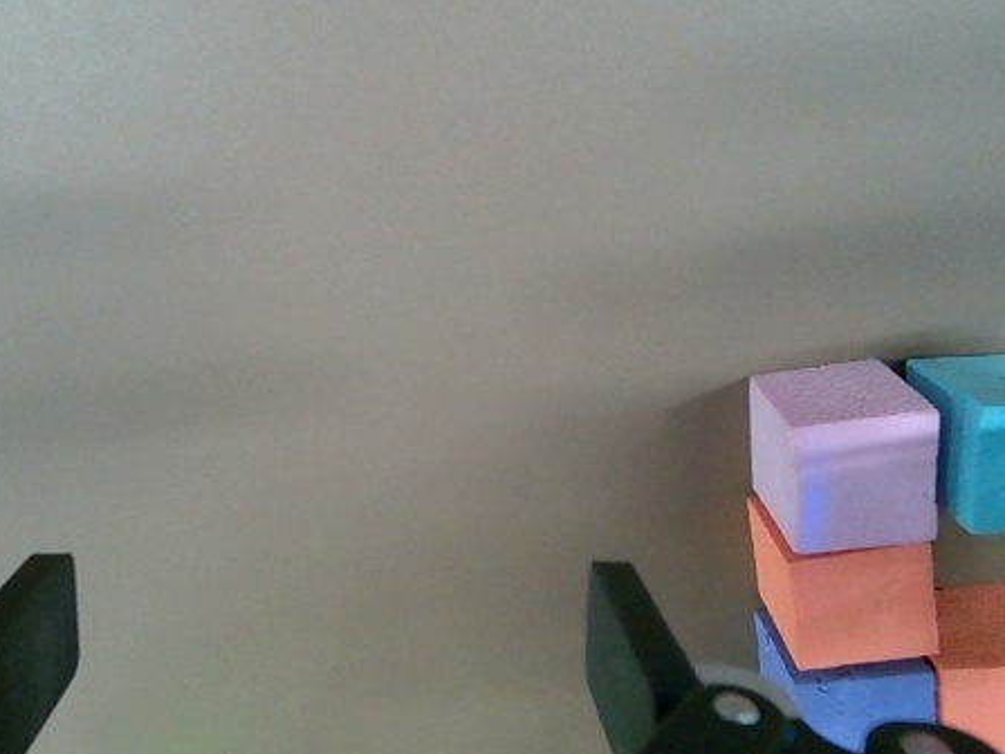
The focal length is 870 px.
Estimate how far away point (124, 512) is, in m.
0.476
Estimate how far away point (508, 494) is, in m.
0.452
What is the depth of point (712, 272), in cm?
40.9
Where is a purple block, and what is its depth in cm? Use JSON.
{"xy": [842, 434], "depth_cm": 36.6}
